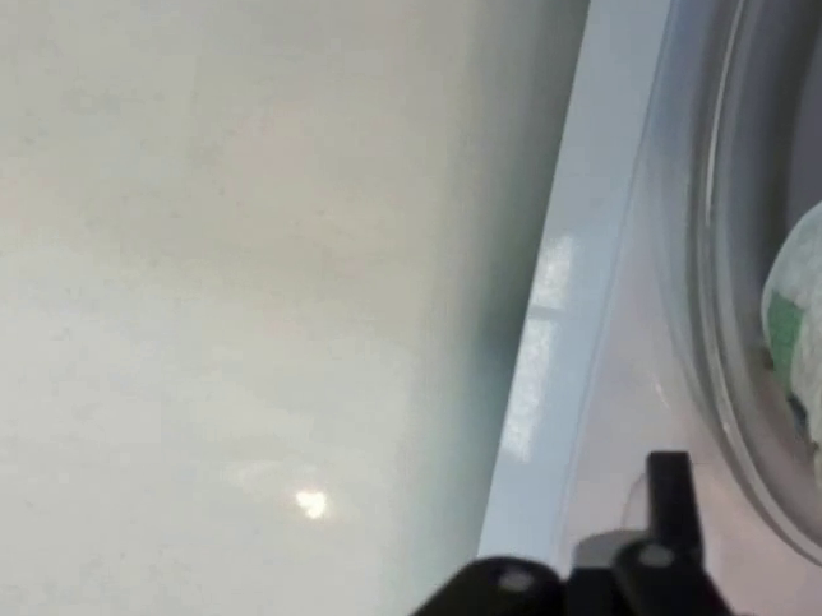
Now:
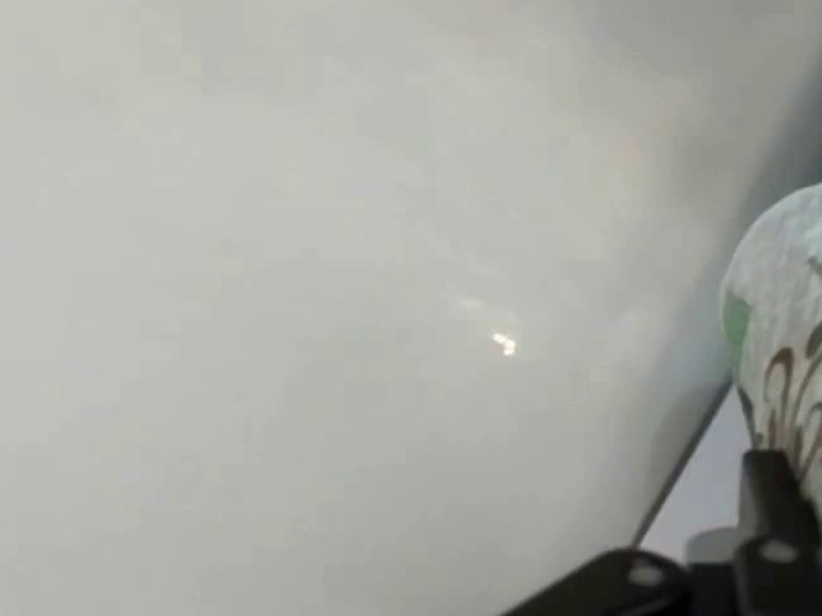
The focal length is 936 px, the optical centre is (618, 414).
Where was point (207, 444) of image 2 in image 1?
out of view
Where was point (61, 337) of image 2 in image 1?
out of view
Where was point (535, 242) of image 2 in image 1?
[165, 428]
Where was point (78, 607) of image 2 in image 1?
out of view
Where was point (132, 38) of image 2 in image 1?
out of view
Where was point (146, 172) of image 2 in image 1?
out of view
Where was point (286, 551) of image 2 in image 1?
out of view
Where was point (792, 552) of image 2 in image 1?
on the gripper
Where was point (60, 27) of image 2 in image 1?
out of view
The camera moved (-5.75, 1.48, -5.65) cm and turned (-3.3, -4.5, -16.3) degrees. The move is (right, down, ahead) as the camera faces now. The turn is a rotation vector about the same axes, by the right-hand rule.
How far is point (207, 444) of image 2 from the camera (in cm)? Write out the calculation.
Same point in image 1: out of view, so can't triangulate
Estimated depth ≈ 26.8 cm
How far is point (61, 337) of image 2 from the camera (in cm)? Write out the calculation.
Same point in image 1: out of view, so can't triangulate
Estimated depth ≈ 23.7 cm
